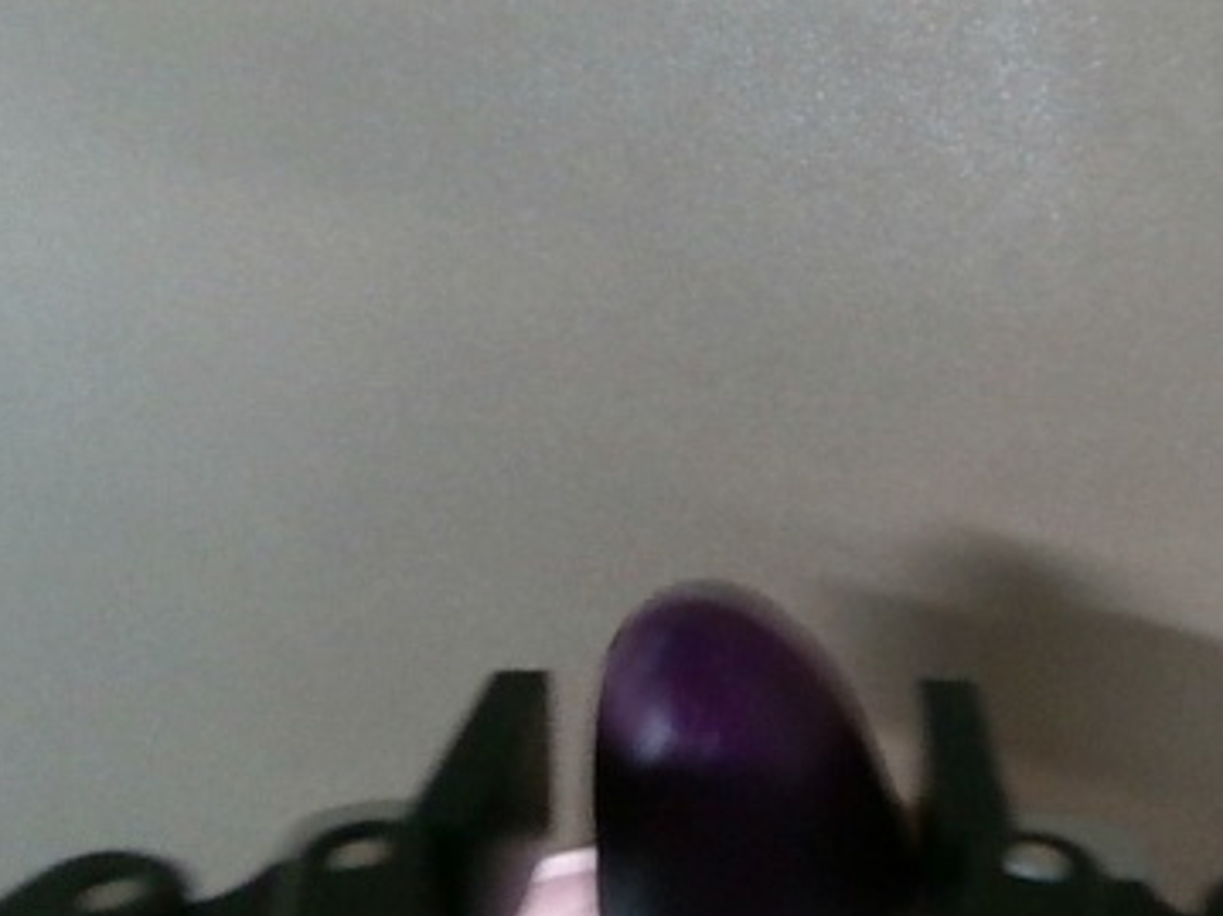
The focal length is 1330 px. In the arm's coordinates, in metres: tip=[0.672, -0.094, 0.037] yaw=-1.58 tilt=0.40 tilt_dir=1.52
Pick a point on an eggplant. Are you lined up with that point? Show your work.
Eggplant: pixel (734, 835)
Going straight down, the gripper lands at: (728, 799)
Gap right in the image: about 0.008 m
Gap up in the image: about 0.004 m
Image right, in the arm's axes = (cos(yaw), sin(yaw)) = (cos(-1.58), sin(-1.58)) = (-0.009, -1.000)
Image up, in the arm's axes = (-sin(yaw), cos(yaw)) = (1.000, -0.009)
Move = gap right * image right + gap up * image up = 0.008 * (-0.009, -1.000) + 0.004 * (1.000, -0.009) = (0.004, -0.008) m
Goal = tip + move = (0.672, -0.094) + (0.004, -0.008) = (0.676, -0.102) m
Distance to move = sqrt(0.004^2 + (-0.008)^2) = 0.009 m
Lined up (within 0.02 m)? 0.009 < 0.02, so yes
